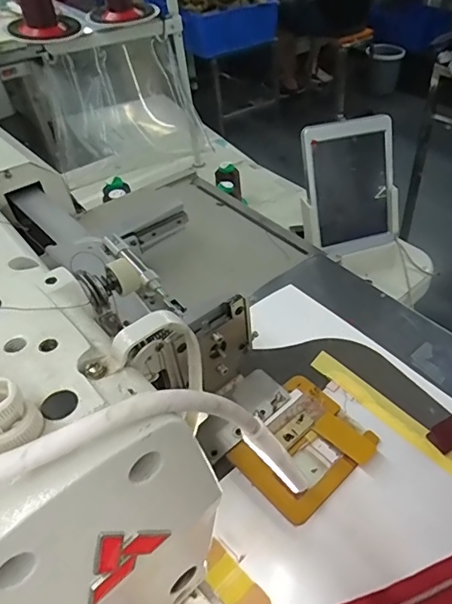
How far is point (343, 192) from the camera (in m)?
0.740
